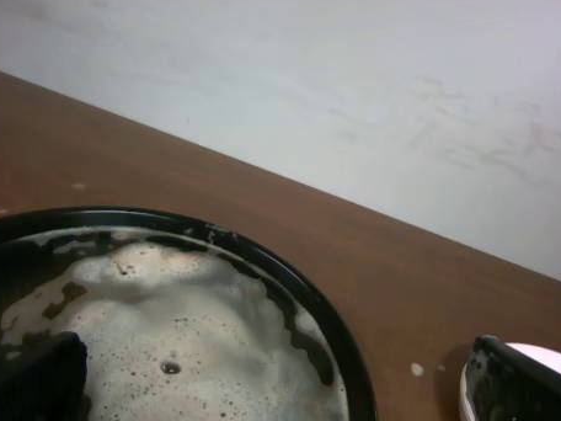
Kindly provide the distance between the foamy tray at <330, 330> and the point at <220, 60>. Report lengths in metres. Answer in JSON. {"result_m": 0.447}
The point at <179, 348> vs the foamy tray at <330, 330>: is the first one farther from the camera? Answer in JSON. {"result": false}
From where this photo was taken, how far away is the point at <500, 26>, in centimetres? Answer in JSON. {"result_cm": 49.3}
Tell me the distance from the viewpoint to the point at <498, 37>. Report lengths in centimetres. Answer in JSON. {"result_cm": 49.8}
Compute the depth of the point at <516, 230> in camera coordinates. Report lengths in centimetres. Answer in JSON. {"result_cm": 58.4}
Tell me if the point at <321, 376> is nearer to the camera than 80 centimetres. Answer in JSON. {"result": true}
